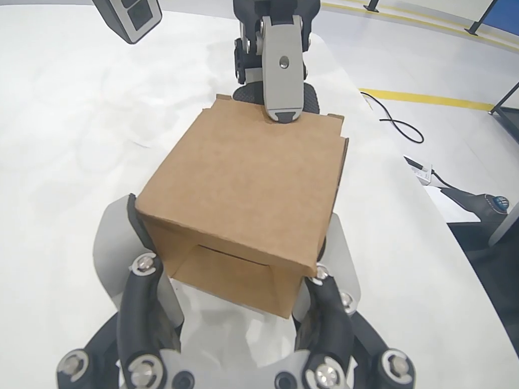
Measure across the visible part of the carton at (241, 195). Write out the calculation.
Actual size ≈ 7.8 cm
Edge pixels: (157, 169), (329, 222)
Size in the image = √((329 − 157)² + (222 − 169)²) = 180 px
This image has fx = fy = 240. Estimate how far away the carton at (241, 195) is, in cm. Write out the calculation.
Depth = focal length × actual size / size in the image = 240 × 7.8 / 180 = 10.4 cm
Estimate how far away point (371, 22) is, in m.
2.278
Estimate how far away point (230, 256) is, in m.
0.098
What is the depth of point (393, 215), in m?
0.234
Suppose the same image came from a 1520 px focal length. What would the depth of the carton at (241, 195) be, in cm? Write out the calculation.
Depth = focal length × actual size / size in the image = 1520 × 7.8 / 180 = 65.9 cm
